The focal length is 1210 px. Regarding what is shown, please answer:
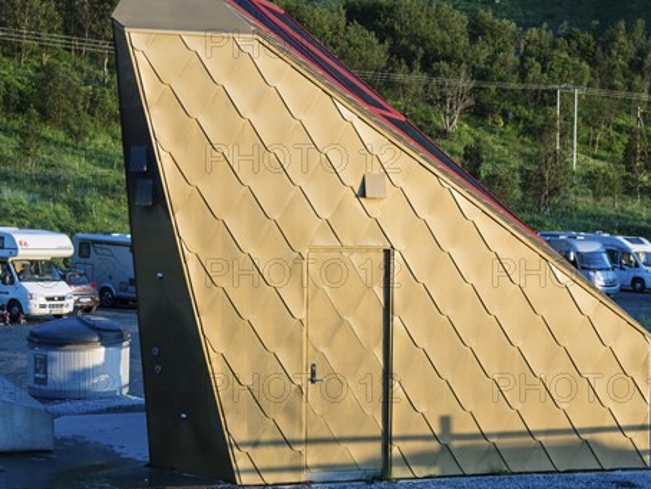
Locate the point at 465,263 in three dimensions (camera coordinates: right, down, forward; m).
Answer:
(1.51, 0.20, 12.99)

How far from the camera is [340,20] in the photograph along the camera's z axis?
7525 cm

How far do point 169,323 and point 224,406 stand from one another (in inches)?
40.7

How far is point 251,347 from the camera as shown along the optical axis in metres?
12.5

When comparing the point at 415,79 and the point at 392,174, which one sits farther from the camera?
the point at 415,79

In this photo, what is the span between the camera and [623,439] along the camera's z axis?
44.4 ft

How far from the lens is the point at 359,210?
1277 cm

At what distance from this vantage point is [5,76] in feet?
200

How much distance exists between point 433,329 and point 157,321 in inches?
116

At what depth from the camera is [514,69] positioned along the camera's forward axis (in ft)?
254

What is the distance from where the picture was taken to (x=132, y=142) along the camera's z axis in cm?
1241

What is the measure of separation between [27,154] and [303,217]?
137 ft

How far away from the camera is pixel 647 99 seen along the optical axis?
3125 inches

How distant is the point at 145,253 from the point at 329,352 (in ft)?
7.15

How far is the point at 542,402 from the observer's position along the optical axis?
1322 centimetres

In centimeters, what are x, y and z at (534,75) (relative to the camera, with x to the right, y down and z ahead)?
(1322, -1072, 7607)

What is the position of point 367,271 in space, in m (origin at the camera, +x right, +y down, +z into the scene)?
(0.45, 0.29, 12.80)

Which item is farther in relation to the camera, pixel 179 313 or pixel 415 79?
pixel 415 79

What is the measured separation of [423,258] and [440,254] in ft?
0.64

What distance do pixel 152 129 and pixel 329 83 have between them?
1.92m
